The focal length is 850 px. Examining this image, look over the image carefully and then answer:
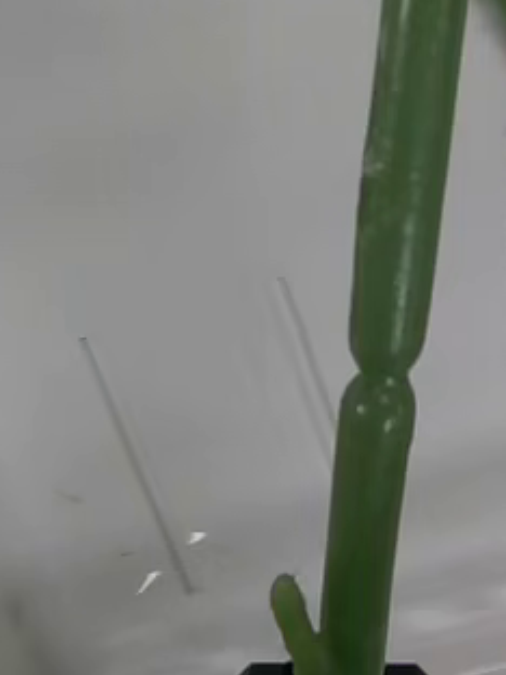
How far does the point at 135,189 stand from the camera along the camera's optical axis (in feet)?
0.635

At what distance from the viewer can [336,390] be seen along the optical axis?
0.204 metres

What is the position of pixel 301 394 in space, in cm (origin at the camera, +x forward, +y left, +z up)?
(20.6, -1.2, -1.3)

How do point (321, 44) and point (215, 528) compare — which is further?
point (215, 528)

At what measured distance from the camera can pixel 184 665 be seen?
0.777 feet

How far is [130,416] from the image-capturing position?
21.3 centimetres

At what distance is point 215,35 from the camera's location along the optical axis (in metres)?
0.179

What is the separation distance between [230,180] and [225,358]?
0.043 m

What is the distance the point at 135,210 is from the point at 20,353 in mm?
47

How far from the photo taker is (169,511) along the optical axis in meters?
0.221

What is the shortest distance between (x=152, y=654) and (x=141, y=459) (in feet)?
0.191

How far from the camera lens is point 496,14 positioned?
17.0cm

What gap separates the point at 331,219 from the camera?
0.190 metres

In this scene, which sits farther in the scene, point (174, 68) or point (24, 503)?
point (24, 503)

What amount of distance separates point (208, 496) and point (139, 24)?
114 millimetres

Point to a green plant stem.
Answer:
(388, 286)

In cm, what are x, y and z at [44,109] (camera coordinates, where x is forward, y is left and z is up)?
(19.0, 4.6, 5.1)
